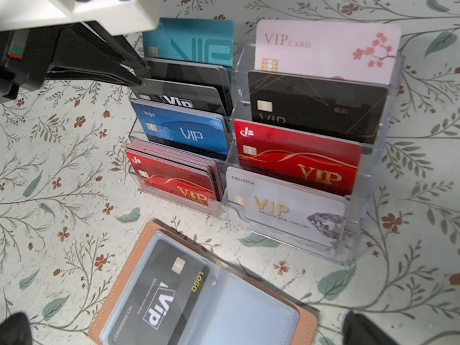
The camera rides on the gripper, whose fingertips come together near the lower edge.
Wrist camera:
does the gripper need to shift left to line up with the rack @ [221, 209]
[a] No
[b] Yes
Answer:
a
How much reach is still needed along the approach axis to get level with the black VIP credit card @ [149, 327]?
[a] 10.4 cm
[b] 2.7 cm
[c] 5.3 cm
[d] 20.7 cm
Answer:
a
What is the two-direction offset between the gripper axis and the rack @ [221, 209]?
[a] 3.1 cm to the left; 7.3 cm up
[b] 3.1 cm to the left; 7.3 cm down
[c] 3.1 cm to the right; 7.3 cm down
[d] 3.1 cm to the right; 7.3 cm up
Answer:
c
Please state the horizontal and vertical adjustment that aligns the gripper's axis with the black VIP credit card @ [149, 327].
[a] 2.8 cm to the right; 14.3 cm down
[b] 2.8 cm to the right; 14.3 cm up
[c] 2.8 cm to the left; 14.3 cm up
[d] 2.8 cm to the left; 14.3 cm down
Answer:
d
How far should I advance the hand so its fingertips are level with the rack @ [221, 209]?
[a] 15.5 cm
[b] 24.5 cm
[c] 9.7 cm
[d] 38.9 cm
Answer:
a
